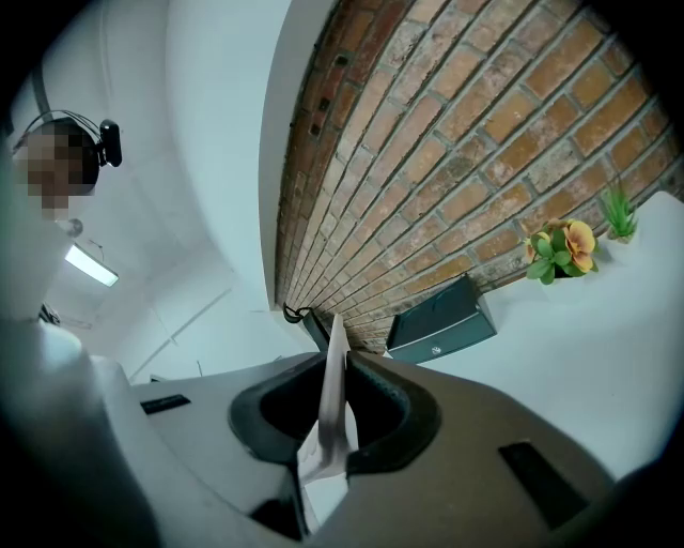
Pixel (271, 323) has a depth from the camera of 2.4m.
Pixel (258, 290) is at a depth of 1.8m.
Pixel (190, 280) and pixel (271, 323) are 1.6m apart.
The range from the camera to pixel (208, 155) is 0.6m.
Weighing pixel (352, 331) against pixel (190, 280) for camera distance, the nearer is pixel (352, 331).
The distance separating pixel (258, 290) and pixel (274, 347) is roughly 1.0m.
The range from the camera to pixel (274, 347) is 2.2m.
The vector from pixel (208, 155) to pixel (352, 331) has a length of 1.3m.
